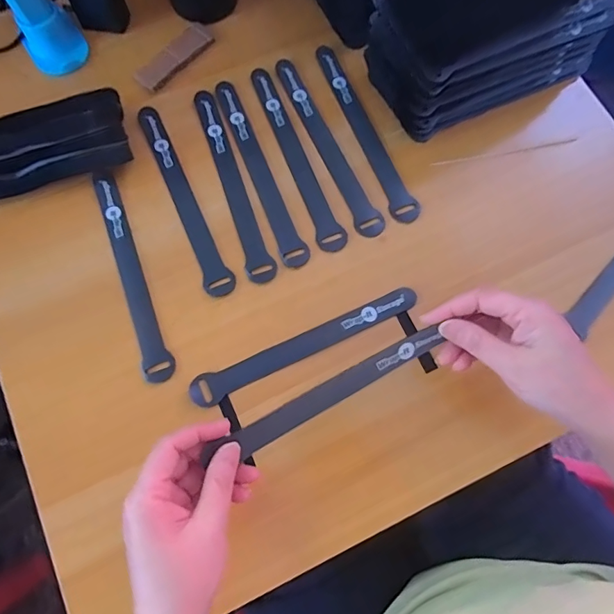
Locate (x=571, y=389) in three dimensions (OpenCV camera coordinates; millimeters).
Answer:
(167, 52, 284)

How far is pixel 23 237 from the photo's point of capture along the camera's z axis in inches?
16.59

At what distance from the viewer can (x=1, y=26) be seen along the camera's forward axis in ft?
1.62

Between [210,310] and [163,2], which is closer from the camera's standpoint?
[210,310]

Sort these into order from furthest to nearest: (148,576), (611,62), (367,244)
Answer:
(611,62) > (367,244) > (148,576)

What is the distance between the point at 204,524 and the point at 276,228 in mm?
240

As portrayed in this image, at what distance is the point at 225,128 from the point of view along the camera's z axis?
43.4 cm

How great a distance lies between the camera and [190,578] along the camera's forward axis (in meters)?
0.26

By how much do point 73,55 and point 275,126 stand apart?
8.86 inches

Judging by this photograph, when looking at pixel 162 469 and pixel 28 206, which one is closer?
pixel 162 469

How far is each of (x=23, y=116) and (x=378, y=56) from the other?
322mm

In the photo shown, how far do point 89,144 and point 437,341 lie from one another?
342mm

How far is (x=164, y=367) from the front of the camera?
36.5cm

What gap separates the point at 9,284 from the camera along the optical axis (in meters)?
0.40

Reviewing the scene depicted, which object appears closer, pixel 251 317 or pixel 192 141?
pixel 251 317

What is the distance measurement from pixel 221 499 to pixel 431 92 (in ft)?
1.14

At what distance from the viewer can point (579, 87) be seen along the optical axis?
45.8cm

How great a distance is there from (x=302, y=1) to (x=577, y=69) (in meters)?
0.30

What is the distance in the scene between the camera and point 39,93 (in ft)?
1.47

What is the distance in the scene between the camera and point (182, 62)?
1.503ft

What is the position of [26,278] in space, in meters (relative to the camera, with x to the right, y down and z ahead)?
(-0.254, -0.026, 0.406)

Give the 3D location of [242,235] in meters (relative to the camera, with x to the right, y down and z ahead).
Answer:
(-0.057, -0.063, 0.397)

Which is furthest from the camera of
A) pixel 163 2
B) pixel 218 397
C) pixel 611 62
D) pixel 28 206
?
pixel 611 62
